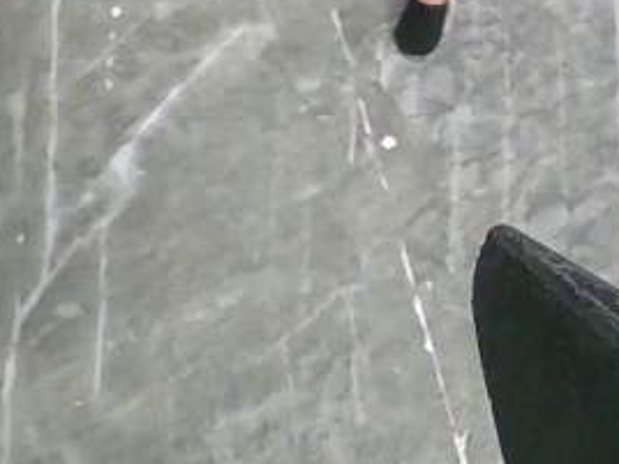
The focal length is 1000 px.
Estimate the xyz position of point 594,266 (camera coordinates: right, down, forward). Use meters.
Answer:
(0.129, 0.015, 0.473)

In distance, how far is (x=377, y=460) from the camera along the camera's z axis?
0.390 m

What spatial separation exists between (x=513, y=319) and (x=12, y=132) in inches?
9.64

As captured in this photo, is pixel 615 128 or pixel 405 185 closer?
pixel 405 185

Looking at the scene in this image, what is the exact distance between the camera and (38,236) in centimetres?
33.5

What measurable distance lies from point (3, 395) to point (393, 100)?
0.674ft

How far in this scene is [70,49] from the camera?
354 mm

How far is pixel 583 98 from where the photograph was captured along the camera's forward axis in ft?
1.620

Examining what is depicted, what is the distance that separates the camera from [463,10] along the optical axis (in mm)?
464

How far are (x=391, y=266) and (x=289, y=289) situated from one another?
0.162 feet

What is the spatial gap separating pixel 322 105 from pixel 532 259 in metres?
0.287

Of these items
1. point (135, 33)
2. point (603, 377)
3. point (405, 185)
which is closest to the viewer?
point (603, 377)

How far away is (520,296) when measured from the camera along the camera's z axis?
0.426ft

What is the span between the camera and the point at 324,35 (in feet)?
1.367

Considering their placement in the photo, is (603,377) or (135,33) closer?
(603,377)

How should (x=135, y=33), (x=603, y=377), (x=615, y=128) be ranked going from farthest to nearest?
1. (x=615, y=128)
2. (x=135, y=33)
3. (x=603, y=377)

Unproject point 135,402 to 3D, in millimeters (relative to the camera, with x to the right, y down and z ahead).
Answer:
(-60, 57, 342)

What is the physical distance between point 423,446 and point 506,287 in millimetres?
278

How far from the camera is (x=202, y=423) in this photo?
35.4 centimetres

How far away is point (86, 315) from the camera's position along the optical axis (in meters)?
0.339

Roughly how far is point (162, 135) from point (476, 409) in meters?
0.170

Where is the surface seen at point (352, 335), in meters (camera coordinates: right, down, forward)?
(0.016, 0.039, 0.395)
